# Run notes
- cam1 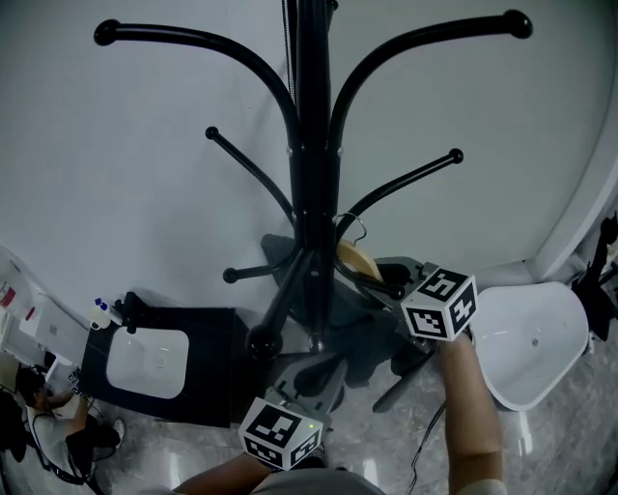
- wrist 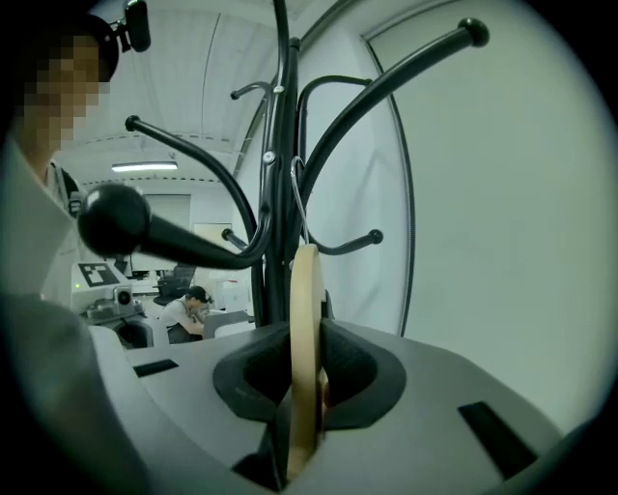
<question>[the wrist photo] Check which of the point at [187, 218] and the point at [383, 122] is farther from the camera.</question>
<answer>The point at [187, 218] lies farther out.</answer>
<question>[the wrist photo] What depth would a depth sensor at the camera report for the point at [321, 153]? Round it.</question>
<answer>It's 11 cm away.</answer>
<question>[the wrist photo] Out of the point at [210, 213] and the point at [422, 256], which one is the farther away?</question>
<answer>The point at [210, 213] is further away.</answer>
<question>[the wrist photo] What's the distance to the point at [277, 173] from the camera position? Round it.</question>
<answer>That's 12 cm.</answer>
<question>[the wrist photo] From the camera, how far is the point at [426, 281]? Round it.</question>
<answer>That's 28 cm.</answer>
